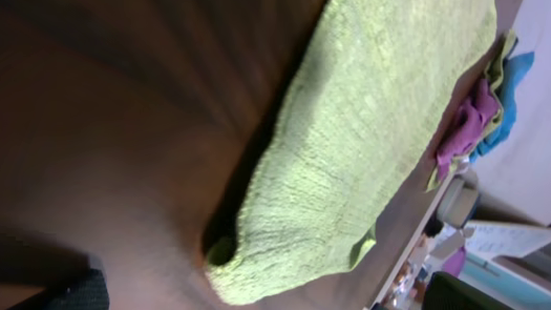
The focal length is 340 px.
> Check if pixel (477,108) is closer to camera than pixel (367,224). Reply YES or NO.
NO
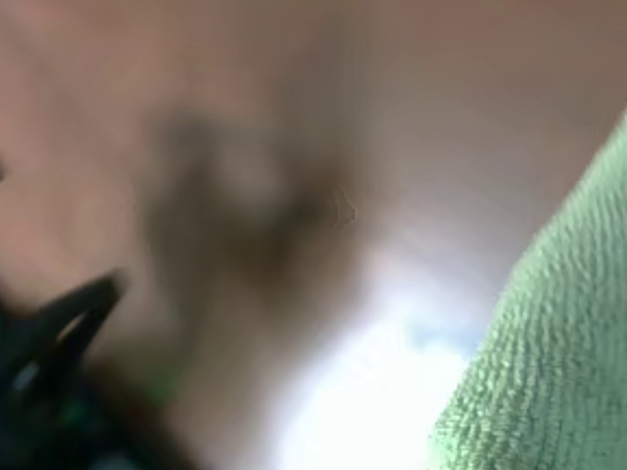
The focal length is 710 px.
> Check if pixel (377,323) is closer to camera than pixel (179,90). Reply YES or NO.
YES
